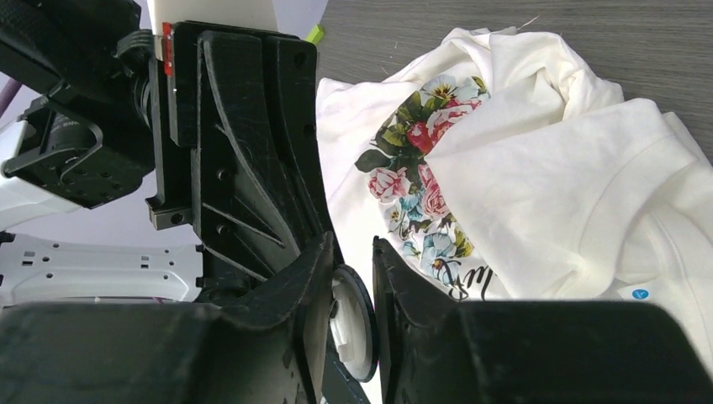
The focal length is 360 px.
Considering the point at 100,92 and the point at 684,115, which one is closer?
the point at 100,92

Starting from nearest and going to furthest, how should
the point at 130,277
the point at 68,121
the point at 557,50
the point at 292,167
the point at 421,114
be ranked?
the point at 292,167 < the point at 68,121 < the point at 557,50 < the point at 421,114 < the point at 130,277

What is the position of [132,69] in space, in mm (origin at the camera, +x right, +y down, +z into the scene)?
(-124, -74, 198)

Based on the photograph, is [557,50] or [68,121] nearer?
[68,121]

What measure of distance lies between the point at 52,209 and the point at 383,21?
46.5 cm

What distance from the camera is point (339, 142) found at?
0.536m

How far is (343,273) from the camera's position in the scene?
151mm

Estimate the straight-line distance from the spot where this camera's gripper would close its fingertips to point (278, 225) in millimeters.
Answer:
33

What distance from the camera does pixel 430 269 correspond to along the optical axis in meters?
0.365

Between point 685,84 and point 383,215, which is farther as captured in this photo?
point 383,215

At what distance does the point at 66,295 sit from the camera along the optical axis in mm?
391

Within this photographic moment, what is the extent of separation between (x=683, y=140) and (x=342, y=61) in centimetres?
46.9

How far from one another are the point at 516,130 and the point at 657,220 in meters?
0.103

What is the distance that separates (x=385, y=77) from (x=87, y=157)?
383 mm

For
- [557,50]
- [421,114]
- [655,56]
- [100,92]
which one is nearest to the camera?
[100,92]

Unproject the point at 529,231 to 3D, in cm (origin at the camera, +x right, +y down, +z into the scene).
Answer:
(11.9, 1.9, 25.2)

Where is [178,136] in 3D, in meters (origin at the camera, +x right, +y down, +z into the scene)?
(-0.077, -0.028, 0.155)

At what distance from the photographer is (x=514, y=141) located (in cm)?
25.0

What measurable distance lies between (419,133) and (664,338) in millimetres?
376

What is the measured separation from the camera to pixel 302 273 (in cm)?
10.3

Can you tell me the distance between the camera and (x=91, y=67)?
18.6 centimetres

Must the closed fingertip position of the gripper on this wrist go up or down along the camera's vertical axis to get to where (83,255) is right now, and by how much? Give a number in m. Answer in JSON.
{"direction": "down", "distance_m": 0.041}

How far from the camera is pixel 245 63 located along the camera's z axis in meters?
0.146

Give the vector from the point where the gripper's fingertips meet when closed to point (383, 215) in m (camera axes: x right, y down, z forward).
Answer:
(0.034, -0.002, 0.297)

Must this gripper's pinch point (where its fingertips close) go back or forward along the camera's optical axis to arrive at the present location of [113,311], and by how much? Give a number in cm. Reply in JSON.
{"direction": "back", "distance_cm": 11.6}

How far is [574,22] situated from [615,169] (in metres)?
0.178

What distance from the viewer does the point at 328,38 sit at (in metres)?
0.642
